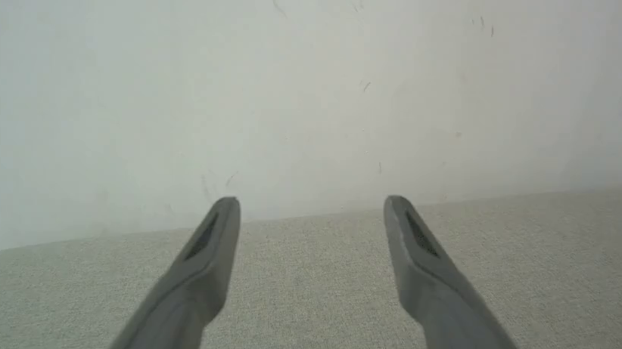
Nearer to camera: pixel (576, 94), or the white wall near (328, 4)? the white wall near (328, 4)
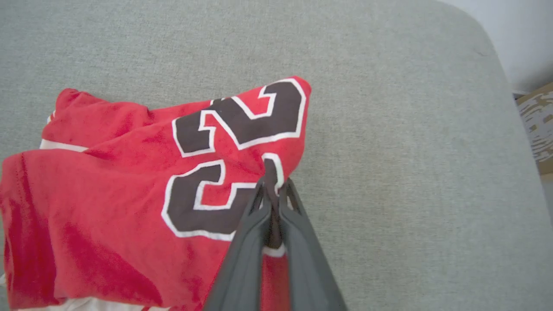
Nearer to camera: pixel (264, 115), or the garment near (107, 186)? pixel (264, 115)
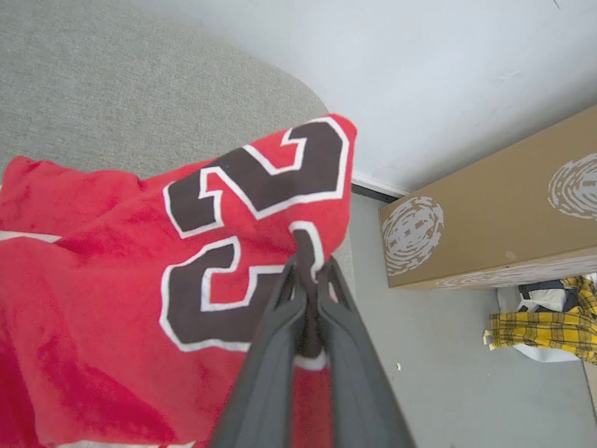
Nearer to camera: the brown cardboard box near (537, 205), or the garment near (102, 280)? the garment
